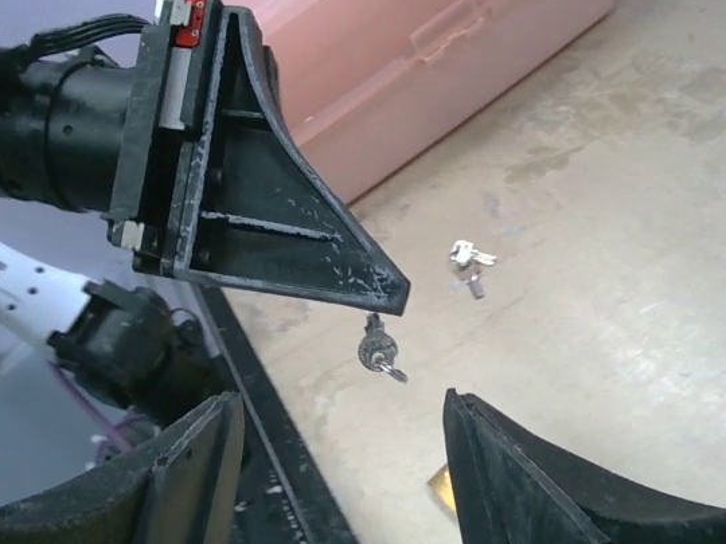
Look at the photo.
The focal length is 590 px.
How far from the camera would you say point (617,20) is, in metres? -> 0.63 m
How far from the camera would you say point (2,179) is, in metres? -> 0.22 m
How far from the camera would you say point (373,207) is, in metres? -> 0.61 m
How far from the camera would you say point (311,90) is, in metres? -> 0.53 m
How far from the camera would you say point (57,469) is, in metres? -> 0.57 m
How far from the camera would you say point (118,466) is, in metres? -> 0.08 m
